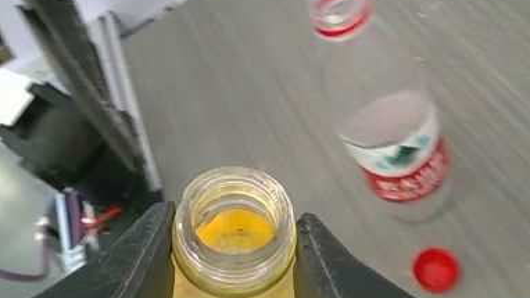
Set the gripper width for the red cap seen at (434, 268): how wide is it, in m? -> My estimate is 0.031 m.
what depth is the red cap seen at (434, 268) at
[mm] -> 400 mm or so.
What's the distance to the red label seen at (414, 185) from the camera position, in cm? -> Maybe 37.5 cm.
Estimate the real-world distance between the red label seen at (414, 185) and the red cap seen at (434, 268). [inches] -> It's about 2.8 in.
